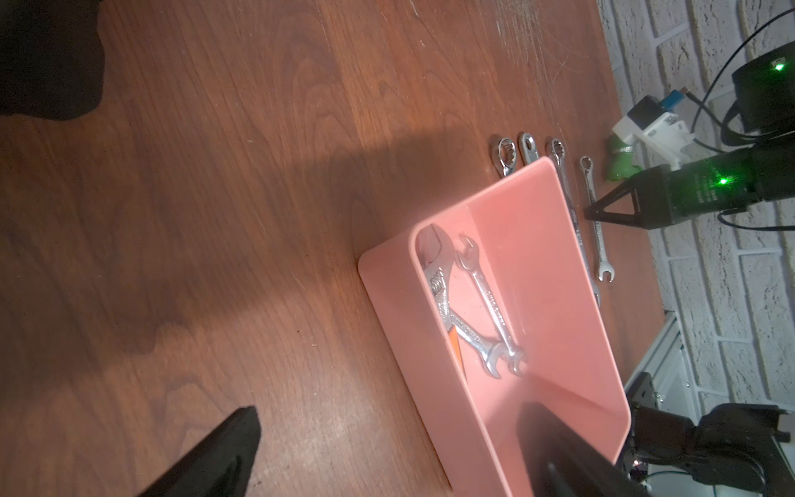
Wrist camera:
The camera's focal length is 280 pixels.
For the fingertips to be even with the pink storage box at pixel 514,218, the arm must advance 174 millimeters.
